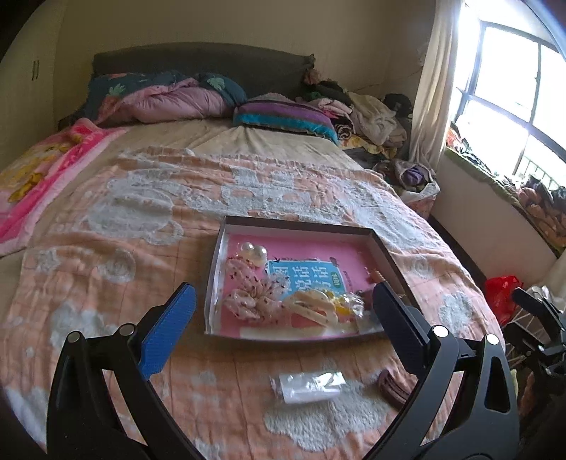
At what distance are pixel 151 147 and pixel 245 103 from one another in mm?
684

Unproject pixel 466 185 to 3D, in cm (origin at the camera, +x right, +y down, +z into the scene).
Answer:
(146.8, -31.4, 125.4)

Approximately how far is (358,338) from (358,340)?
18 mm

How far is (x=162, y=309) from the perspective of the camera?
7.7 centimetres

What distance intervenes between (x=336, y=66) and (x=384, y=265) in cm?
223.3

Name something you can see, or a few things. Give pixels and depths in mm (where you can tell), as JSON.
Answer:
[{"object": "pearl clip", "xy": [253, 252], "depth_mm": 322}, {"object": "floral scrunchie", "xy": [253, 292], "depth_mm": 272}, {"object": "clear plastic bag", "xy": [306, 383]}, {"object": "maroon hair clip", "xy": [394, 383], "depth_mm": 208}, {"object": "shallow dark-rimmed box", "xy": [298, 224], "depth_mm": 407}]

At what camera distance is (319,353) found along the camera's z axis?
0.238 m

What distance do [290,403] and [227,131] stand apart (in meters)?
1.035

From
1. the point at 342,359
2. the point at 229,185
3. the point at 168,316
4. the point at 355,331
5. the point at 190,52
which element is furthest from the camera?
the point at 190,52

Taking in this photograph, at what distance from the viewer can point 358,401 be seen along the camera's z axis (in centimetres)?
19.1

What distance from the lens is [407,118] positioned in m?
1.594

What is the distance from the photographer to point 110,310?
209 mm

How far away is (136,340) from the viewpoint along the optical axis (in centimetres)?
5.7

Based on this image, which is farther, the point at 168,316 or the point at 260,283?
the point at 260,283

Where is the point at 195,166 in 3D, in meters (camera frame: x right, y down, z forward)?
(-0.242, -0.165, 0.563)

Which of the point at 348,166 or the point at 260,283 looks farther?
the point at 348,166

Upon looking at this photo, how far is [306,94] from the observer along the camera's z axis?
1.648m

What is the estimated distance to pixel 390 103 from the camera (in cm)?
167.7
